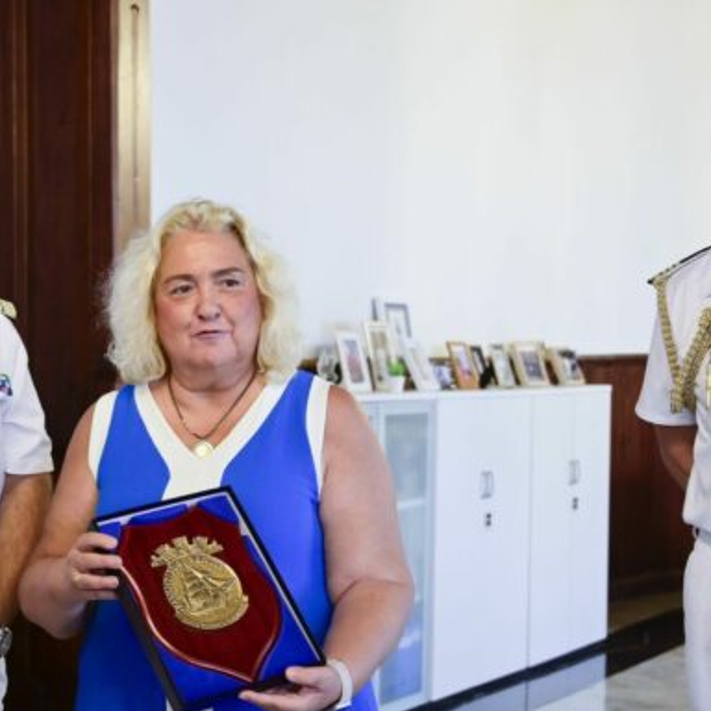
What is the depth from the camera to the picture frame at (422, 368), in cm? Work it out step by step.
Edge pixels: (410, 339), (429, 391)
Actual span across the line of sight: about 22.0 cm
Apparent span = sqrt((429 - 410)^2 + (391 - 339)^2) = 55 px
Focal length: about 1420 px
Depth = focal length * actual span / apparent span = 1420 * 22.0 / 55 = 568.0 cm
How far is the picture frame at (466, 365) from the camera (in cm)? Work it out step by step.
Edge pixels: (460, 341), (471, 389)
Actual span across the line of sight: about 20.7 cm
Apparent span = sqrt((471 - 460)^2 + (389 - 341)^2) = 49 px
Depth = focal length * actual span / apparent span = 1420 * 20.7 / 49 = 599.9 cm
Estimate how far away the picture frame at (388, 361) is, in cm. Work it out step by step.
Edge pixels: (377, 321), (394, 392)
Actual span across the line of sight: about 28.3 cm
Apparent span = sqrt((394 - 377)^2 + (392 - 321)^2) = 73 px
Depth = focal length * actual span / apparent span = 1420 * 28.3 / 73 = 550.5 cm
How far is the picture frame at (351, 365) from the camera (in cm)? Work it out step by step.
Edge pixels: (348, 329), (359, 393)
Actual span across the line of sight: about 24.2 cm
Apparent span = sqrt((359 - 348)^2 + (393 - 329)^2) = 65 px
Depth = focal length * actual span / apparent span = 1420 * 24.2 / 65 = 528.7 cm
